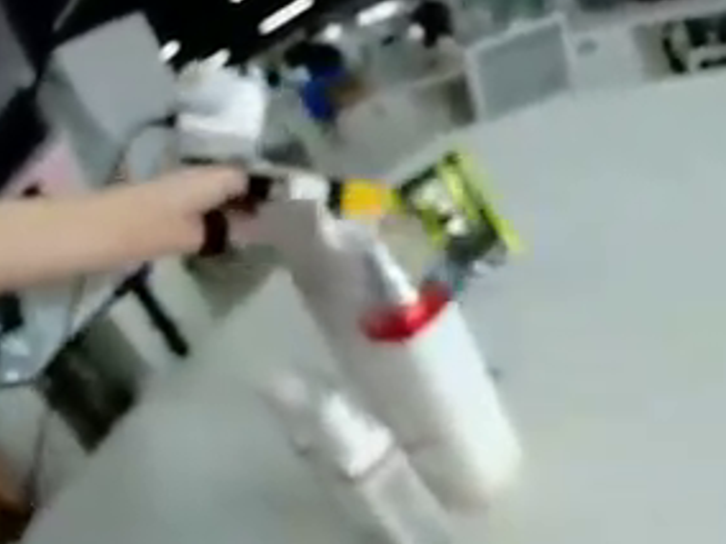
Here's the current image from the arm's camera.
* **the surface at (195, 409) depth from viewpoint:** 56.1 centimeters.
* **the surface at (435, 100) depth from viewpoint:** 258.4 centimeters.
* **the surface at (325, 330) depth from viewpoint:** 29.2 centimeters.
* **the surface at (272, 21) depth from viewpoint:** 540.2 centimeters.
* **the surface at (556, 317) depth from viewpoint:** 39.8 centimeters.
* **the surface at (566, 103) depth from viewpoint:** 98.9 centimeters.
